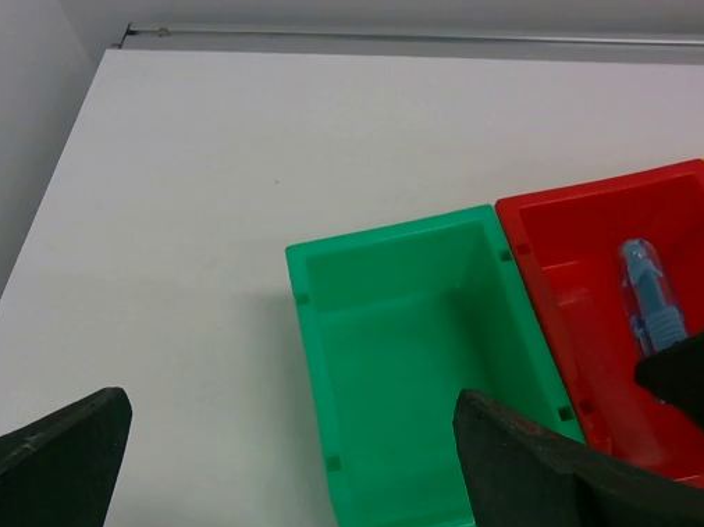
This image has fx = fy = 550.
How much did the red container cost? The photo gives no way to tell what the red container cost.
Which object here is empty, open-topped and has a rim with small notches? It is a green plastic bin.
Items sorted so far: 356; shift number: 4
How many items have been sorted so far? So far, 356 items have been sorted.
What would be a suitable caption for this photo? Two colourful plastic bins sit side by side on a white table, seen from a gripper's camera.
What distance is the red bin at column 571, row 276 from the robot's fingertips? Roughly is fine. About 28cm from the red bin at column 571, row 276.
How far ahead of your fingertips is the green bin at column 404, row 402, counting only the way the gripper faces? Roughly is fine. Around 10cm to go.
